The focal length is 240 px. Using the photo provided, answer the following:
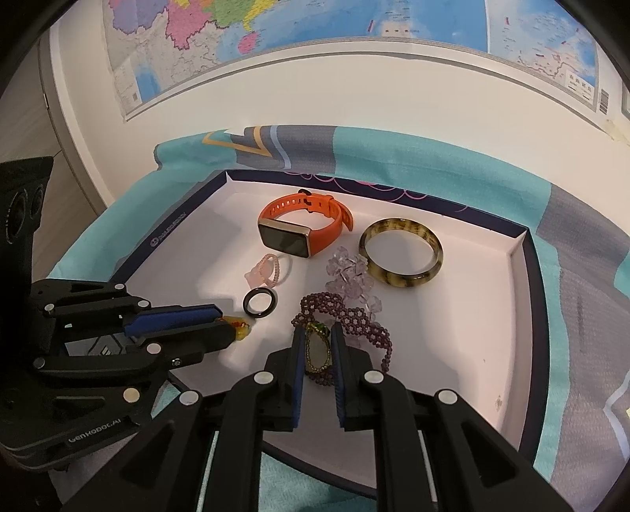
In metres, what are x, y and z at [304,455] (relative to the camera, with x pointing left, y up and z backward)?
(0.006, -0.090, -0.094)

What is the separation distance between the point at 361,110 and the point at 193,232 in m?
0.22

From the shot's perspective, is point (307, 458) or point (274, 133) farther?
point (274, 133)

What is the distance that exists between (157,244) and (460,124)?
1.038ft

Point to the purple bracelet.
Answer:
[354,319]

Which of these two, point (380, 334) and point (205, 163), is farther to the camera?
point (205, 163)

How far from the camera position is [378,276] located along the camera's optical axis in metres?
0.15

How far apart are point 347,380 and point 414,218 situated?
14.2 centimetres

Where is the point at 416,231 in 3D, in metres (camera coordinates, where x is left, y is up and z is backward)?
(-0.077, 0.031, -0.175)

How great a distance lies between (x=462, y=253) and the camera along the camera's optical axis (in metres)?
0.16

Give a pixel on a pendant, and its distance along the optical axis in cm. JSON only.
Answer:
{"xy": [317, 352], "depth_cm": 12.7}

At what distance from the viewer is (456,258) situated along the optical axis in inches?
6.20

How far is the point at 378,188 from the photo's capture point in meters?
0.18

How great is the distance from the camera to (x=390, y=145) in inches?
8.75

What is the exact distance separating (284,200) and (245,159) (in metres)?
0.18

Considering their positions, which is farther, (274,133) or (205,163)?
(205,163)

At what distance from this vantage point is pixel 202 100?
29.1cm

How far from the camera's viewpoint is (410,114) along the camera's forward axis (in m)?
0.20

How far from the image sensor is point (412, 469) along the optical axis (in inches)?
1.57
